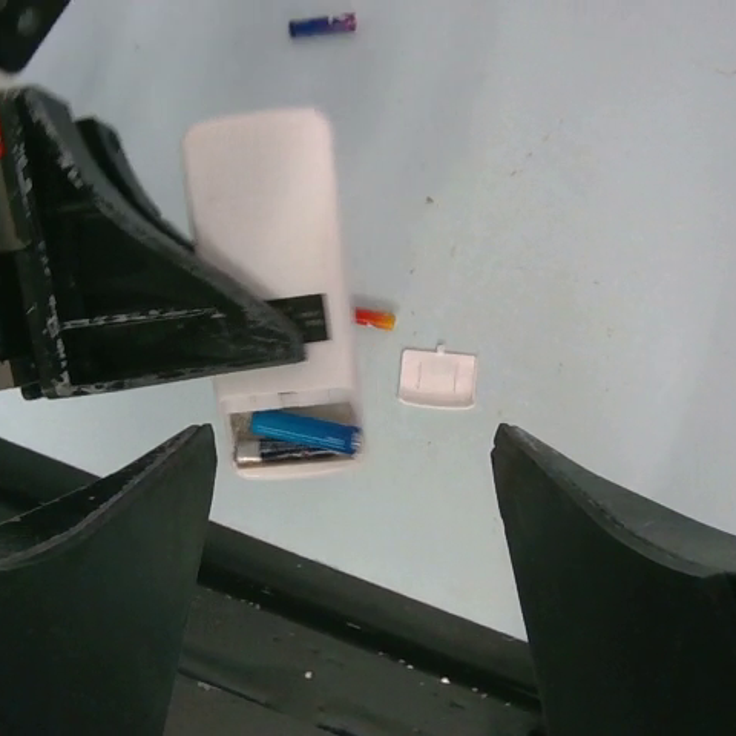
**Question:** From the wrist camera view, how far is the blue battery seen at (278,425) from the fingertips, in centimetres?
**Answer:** 7.7 centimeters

